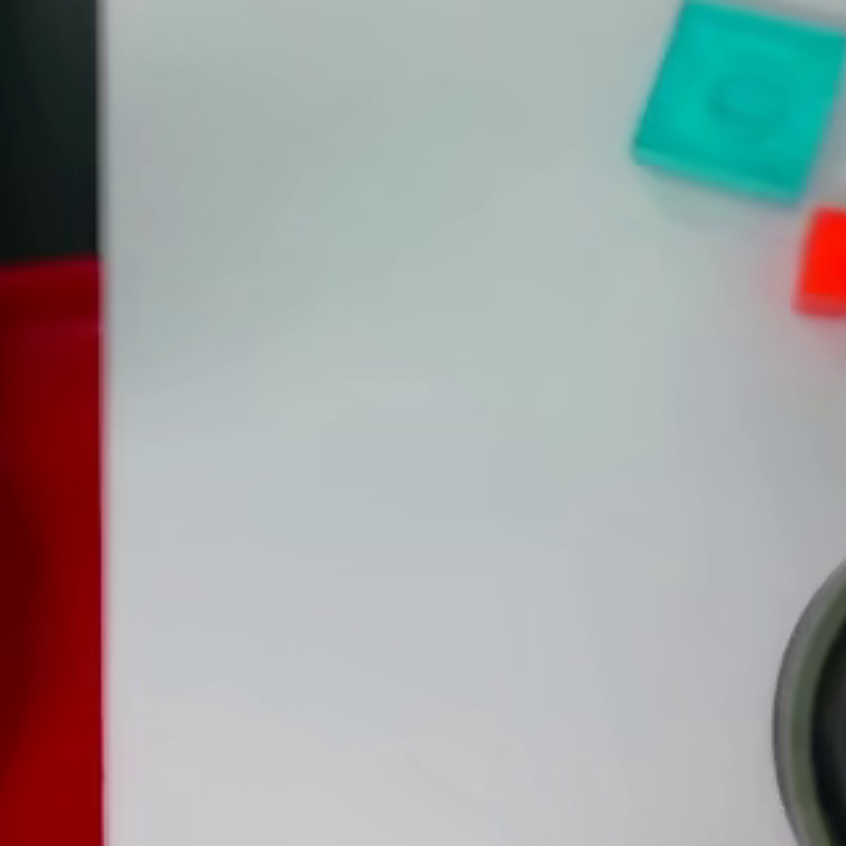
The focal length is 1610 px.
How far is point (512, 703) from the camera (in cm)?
28.5
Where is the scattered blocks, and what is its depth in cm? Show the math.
Pixel: (746, 91)
Opposite edges: (714, 188), (767, 12)
Apparent size = √((767 − 714)² + (188 − 12)²) = 184 px
Real size ≈ 3.5 cm
Depth = focal length × real size ÷ apparent size = 1610 × 3.5 ÷ 184 = 30.6 cm
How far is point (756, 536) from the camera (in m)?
0.284
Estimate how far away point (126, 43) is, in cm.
33.6
